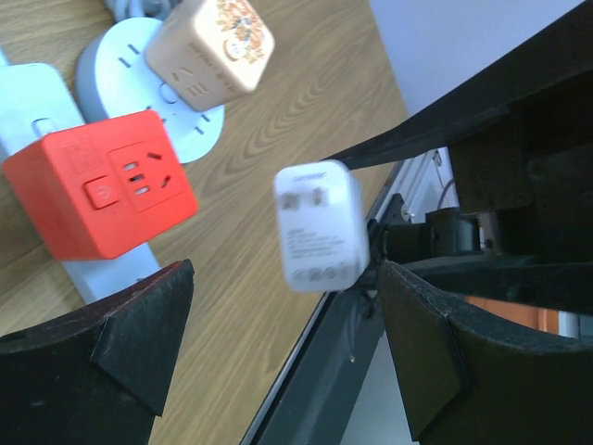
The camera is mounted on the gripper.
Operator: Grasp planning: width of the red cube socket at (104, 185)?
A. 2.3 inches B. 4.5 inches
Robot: A.
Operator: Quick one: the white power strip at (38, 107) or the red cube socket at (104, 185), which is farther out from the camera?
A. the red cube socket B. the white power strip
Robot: B.
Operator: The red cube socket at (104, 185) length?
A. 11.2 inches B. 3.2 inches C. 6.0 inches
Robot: B.
